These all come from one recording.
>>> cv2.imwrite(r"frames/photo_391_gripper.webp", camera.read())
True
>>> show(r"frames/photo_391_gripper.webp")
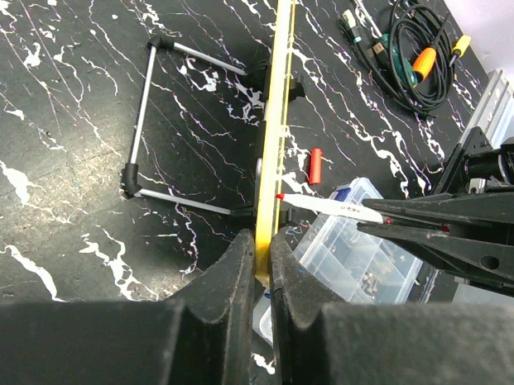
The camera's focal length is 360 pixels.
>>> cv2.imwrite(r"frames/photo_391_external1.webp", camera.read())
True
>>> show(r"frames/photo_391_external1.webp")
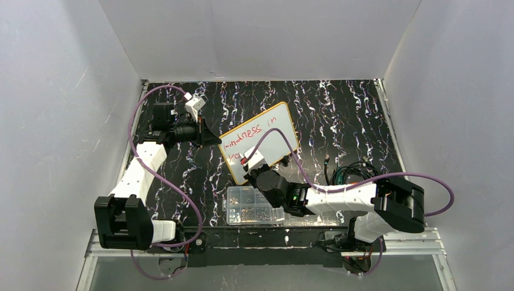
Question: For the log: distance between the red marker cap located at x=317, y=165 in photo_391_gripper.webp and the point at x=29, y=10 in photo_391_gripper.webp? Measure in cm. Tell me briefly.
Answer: roughly 30.0 centimetres

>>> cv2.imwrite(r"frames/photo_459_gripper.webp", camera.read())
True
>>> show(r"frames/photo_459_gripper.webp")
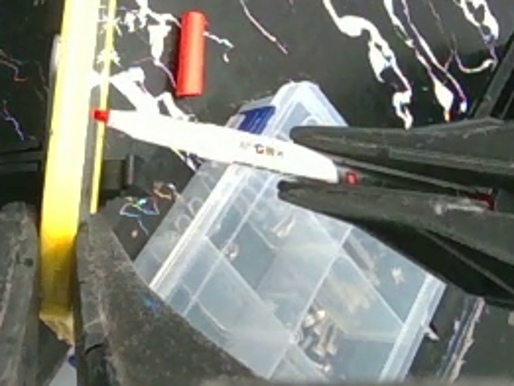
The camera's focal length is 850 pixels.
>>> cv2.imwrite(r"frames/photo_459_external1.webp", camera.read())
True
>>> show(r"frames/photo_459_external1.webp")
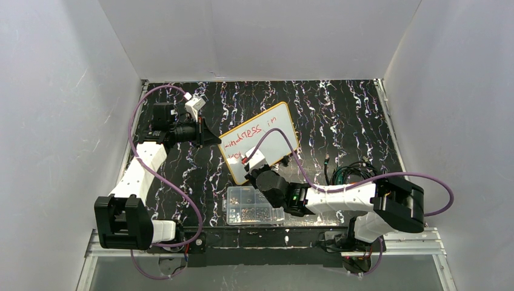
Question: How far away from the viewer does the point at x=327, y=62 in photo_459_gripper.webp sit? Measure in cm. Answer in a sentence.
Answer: The point at x=327, y=62 in photo_459_gripper.webp sits about 48.4 centimetres away.

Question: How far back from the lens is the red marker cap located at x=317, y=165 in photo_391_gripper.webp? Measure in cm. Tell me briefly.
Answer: Close to 40.8 centimetres.

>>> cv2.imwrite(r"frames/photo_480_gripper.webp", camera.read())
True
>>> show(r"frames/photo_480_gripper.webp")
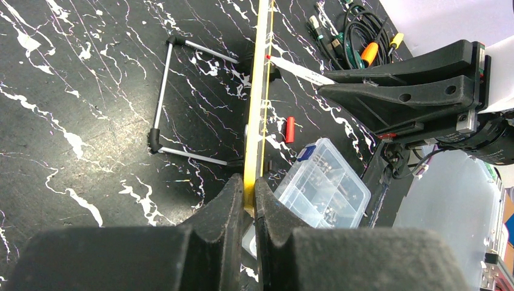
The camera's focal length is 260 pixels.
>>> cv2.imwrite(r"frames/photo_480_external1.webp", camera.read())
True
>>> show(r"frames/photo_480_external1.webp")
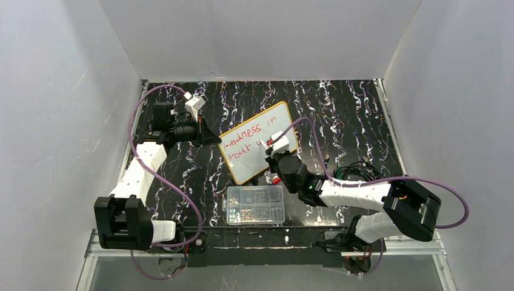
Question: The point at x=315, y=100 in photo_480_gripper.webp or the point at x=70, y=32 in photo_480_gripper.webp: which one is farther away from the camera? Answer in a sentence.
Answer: The farther one is the point at x=315, y=100 in photo_480_gripper.webp.

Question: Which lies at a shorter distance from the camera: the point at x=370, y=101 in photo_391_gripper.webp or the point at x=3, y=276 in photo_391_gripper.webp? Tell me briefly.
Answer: Going with the point at x=3, y=276 in photo_391_gripper.webp.

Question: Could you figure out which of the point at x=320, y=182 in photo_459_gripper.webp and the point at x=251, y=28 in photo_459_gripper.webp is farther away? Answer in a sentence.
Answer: The point at x=251, y=28 in photo_459_gripper.webp is deeper.

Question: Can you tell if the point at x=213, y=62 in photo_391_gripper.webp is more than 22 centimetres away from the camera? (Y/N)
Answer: Y

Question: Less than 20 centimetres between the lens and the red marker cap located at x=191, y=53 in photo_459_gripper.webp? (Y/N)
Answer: N

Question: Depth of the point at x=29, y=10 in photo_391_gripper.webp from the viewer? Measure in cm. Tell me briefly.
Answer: 28.7 centimetres or so.

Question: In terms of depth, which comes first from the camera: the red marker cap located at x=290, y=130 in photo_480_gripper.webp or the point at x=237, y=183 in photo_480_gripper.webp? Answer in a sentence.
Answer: It looks like the point at x=237, y=183 in photo_480_gripper.webp is nearer.

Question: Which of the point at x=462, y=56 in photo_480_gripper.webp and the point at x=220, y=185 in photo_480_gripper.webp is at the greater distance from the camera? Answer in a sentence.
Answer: The point at x=220, y=185 in photo_480_gripper.webp is more distant.

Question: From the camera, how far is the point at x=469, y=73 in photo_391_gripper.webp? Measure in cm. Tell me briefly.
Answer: Roughly 65.2 centimetres.

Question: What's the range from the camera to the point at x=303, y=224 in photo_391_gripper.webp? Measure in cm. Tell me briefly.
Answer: Close to 39.0 centimetres.

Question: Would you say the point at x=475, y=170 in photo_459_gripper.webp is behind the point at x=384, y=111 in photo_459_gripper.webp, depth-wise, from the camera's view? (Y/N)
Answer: N

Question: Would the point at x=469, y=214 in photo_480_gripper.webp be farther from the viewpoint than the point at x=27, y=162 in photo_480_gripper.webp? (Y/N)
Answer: Y

